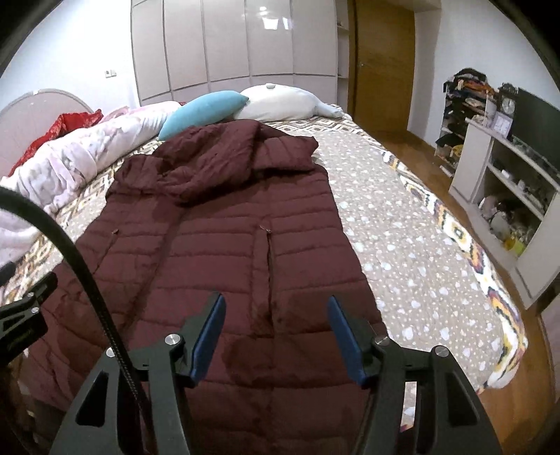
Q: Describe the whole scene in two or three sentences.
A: A bedroom is seen from a camera with black gripper fingers at the bottom of the view. A dark maroon garment is spread out on a bed with a pale, patterned cover, with a blue pillow and a white pillow beyond it. White cupboard doors stand at the back, and cluttered shelves are on the right.
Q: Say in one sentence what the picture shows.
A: The picture shows a dark maroon garment laid out on a bed in a bedroom, with black gripper fingers in the foreground.
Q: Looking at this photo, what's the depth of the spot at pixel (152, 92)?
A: ~64.1 in
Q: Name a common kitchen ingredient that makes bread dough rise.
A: Yeast
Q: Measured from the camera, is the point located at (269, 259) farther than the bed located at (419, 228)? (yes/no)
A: no
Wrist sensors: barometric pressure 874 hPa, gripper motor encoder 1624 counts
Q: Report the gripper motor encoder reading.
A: The gripper motor encoder reads 1624 counts.
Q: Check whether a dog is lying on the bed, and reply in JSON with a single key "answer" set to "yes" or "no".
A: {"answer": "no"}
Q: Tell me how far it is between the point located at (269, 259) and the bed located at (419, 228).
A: ~10.1 in
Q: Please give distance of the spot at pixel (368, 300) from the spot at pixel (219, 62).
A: ~91.2 in
